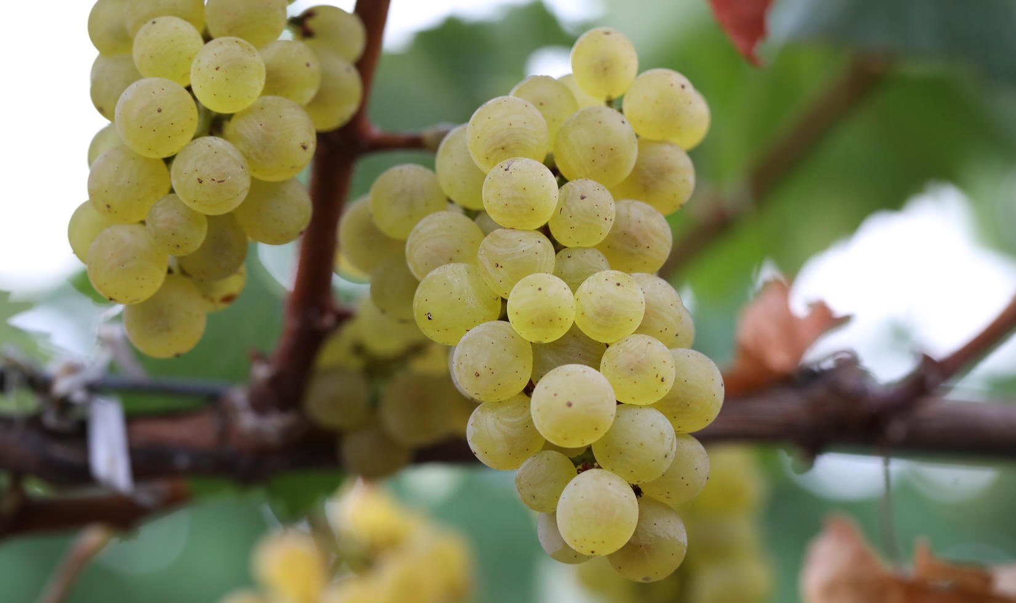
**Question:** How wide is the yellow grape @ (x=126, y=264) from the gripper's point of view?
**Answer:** 0.6 in.

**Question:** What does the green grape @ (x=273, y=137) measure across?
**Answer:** 0.6 in.

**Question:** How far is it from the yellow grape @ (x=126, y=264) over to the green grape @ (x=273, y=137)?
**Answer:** 1.3 in.

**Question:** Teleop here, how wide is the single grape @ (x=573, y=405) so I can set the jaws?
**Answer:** 0.5 in.

